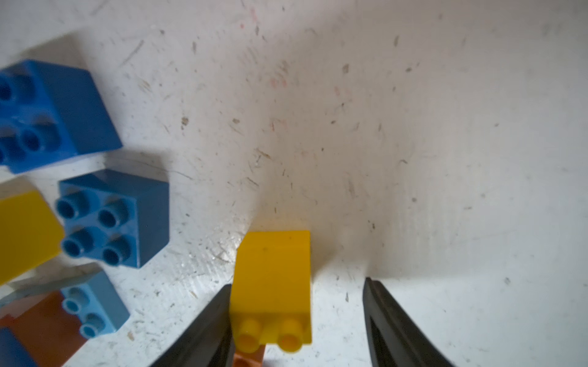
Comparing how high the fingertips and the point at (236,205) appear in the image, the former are lower.
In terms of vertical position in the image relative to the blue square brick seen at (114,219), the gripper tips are further down.
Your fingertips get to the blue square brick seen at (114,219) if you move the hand 3.0 in left, 1.5 in up and 0.2 in forward.
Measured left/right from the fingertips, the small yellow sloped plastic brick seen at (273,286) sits 0.4 in left.
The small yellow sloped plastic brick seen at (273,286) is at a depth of 3.0 in.
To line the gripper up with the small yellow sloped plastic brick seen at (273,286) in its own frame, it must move 0.8 in up.
